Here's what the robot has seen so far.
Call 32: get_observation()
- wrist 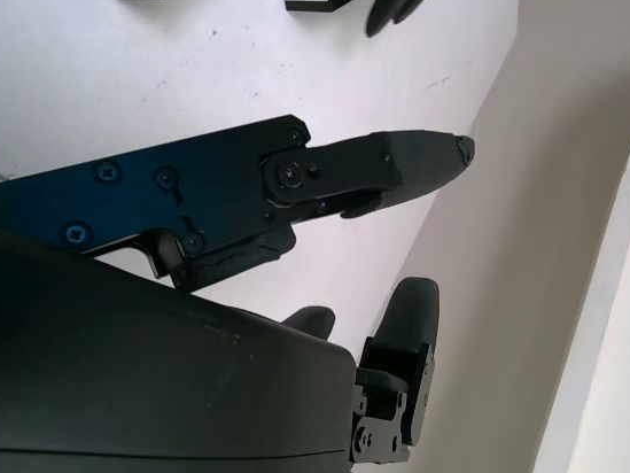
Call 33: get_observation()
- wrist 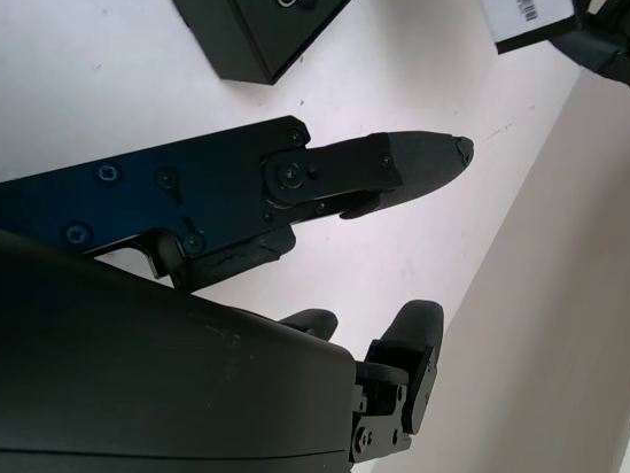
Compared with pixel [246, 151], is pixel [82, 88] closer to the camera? no
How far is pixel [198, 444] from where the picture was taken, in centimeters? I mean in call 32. Roughly 6.4 cm from the viewpoint.
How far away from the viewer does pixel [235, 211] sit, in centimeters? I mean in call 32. Estimated at 8.5 cm.
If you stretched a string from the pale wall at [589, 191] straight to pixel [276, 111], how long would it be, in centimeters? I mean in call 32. About 72.6 cm, straight-line.
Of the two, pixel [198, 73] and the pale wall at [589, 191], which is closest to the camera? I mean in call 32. pixel [198, 73]
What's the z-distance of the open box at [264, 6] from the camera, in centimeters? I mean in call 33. The camera is 18.5 cm from the open box at [264, 6].
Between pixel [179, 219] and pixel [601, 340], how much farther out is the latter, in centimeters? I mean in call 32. Estimated 55.4 cm.
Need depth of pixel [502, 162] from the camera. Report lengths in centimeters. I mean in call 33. About 64.8 cm from the camera.
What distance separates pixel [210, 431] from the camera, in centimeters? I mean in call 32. 6.6 cm from the camera.
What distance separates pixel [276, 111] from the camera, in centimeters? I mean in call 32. That's 35.3 cm.
